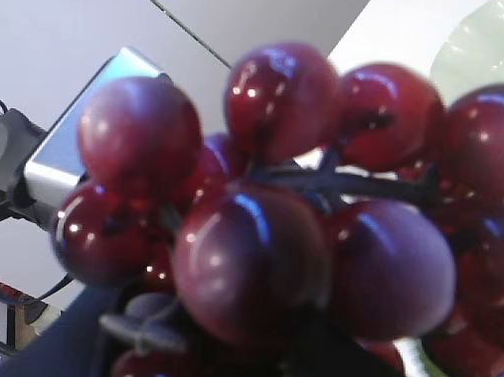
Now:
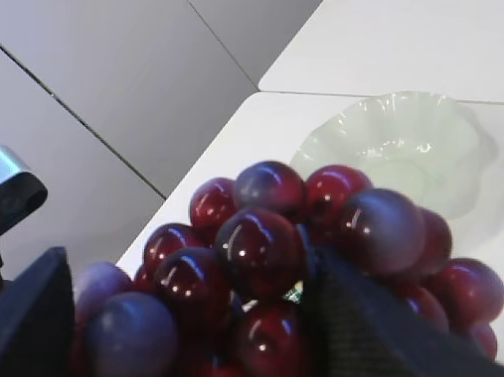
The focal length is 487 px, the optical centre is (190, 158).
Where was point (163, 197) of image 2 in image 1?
hidden
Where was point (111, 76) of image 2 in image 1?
out of view
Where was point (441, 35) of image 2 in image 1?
out of view
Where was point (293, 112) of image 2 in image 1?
[436, 1]
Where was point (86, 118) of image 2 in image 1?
[199, 33]
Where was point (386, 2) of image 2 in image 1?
out of view
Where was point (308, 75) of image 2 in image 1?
out of view
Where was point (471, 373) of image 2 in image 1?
on the gripper
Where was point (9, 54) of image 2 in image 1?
out of view
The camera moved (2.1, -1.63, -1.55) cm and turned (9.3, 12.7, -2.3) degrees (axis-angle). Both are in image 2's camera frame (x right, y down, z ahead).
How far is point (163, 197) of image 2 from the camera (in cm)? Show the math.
Match in image 1: hidden, so can't triangulate
Depth ≈ 150.7 cm
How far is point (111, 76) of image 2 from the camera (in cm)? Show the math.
Match in image 1: out of view, so can't triangulate
Depth ≈ 133.9 cm
